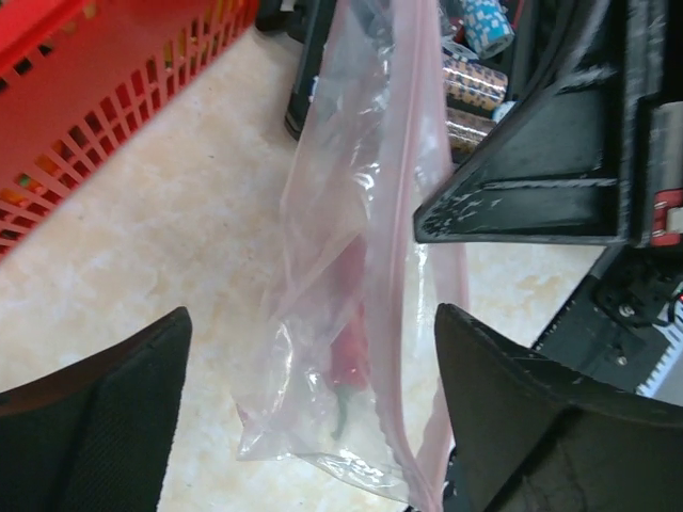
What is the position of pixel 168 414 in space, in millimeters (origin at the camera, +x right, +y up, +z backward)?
(-47, -43, -121)

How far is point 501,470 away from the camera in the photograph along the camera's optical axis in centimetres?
10.0

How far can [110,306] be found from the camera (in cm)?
39.4

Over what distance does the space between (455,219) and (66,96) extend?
0.801 ft

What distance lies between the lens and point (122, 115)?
0.354m

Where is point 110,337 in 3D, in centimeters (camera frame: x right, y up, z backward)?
(-20.2, -7.1, -39.0)

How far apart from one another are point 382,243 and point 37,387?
0.133 metres

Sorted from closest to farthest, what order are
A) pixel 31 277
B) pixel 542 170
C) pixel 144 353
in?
1. pixel 144 353
2. pixel 542 170
3. pixel 31 277

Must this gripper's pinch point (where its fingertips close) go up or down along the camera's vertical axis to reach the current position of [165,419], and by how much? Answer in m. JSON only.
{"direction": "down", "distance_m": 0.024}

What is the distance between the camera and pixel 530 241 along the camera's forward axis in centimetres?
19.2

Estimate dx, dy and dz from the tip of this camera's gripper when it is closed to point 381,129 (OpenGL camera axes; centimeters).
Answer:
(2.4, 7.1, -4.0)

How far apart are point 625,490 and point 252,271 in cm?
38.4

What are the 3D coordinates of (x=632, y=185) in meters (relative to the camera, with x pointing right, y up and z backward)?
(0.104, 0.025, -0.169)

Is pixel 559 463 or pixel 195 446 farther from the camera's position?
pixel 195 446

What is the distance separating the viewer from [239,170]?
1.443 ft

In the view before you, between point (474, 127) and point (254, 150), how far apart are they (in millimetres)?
209

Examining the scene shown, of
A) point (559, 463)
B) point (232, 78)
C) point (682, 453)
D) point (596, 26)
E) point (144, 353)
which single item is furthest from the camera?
point (232, 78)

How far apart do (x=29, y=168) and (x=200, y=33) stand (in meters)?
0.168

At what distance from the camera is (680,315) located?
521mm

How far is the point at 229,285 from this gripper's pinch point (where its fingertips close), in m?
0.288

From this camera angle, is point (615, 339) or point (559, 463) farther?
point (615, 339)

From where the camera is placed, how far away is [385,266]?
0.621 feet

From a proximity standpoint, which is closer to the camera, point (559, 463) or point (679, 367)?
point (559, 463)

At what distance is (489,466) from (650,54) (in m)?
0.141

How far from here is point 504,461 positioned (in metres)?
0.098

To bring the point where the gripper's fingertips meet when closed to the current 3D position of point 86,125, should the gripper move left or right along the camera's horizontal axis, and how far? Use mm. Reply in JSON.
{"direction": "left", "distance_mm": 175}

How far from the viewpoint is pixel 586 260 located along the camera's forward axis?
1.677 ft
